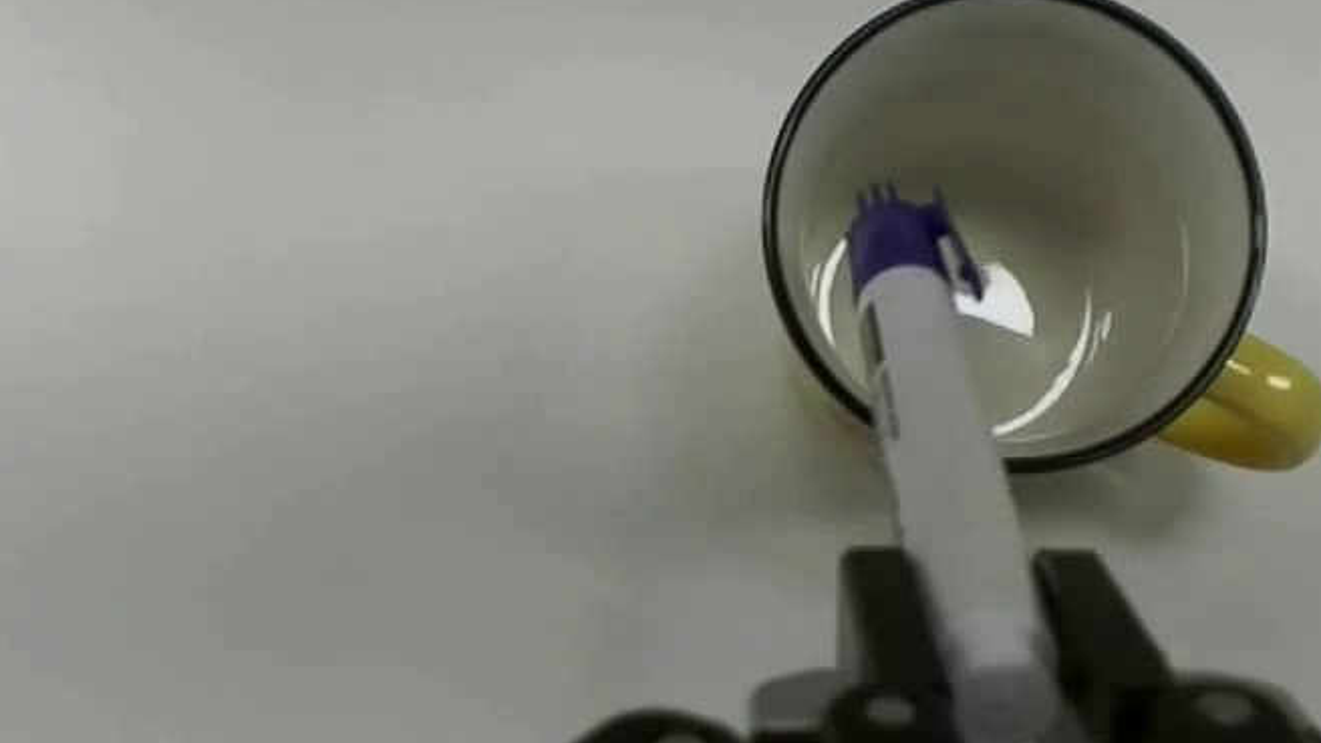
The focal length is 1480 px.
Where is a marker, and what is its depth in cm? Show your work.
Location: (943, 466)
Edge pixels: (891, 477), (1000, 457)
Apparent span = √((1000 - 891)² + (477 - 457)²) = 111 px
Actual span ≈ 1.4 cm
Depth = focal length · actual span / apparent span = 1480 · 1.4 / 111 = 18.7 cm
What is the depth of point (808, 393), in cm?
35.9
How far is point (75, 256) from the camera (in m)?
0.370
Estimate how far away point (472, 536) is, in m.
0.360
